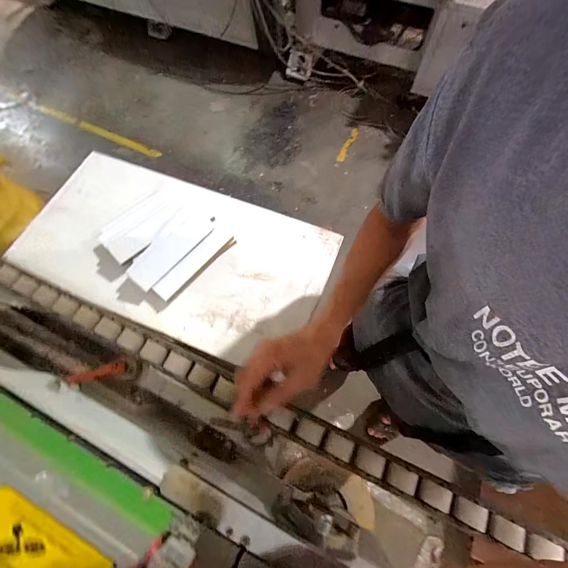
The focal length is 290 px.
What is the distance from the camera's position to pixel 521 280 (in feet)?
0.642

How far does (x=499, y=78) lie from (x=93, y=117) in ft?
7.743

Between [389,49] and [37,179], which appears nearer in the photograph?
[37,179]

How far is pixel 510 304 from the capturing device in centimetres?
20.9

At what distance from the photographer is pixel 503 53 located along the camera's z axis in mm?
174

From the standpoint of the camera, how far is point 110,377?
566 mm

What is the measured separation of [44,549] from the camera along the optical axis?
0.206m

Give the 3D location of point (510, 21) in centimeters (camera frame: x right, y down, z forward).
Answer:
(13.2, -15.3, 16.9)

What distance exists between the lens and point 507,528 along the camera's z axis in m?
0.335

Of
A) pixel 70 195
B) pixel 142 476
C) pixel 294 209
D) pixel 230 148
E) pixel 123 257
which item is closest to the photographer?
pixel 142 476

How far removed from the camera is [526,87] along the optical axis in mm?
168

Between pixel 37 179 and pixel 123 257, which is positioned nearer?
pixel 123 257

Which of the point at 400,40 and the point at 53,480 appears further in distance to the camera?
the point at 400,40

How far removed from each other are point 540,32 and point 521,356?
19.6 cm

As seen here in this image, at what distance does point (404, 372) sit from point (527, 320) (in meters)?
0.231

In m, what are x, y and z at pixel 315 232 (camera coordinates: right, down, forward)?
(0.072, -0.116, 0.660)

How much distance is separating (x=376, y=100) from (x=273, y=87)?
0.745m

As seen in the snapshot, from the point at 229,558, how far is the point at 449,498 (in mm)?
268

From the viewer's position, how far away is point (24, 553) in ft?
0.644

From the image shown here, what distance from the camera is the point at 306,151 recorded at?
195.3 cm

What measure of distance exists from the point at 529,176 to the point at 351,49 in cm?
256.3

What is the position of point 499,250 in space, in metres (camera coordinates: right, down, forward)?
(0.153, -0.024, 0.207)

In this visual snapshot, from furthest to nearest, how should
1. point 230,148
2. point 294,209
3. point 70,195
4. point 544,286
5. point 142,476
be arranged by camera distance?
point 230,148 → point 294,209 → point 70,195 → point 142,476 → point 544,286
